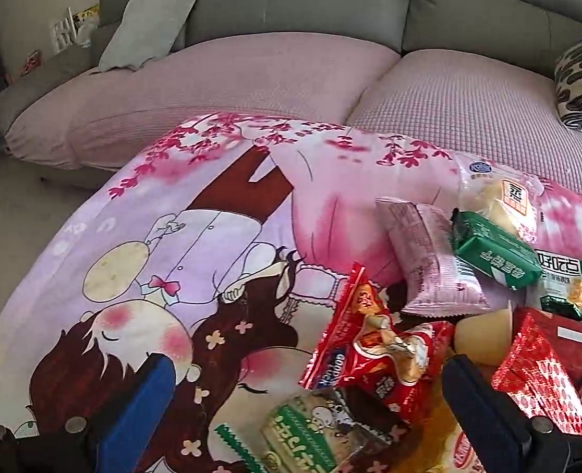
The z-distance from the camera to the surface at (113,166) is 70 centimeters.
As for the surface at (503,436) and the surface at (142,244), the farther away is the surface at (142,244).
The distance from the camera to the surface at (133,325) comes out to 21 centimeters.
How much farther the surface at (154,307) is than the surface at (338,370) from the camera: 7 centimeters.
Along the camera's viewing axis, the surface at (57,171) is 90 centimeters out.
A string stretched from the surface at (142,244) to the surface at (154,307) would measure 7 centimeters.
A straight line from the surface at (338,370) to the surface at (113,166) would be 77 centimeters long.
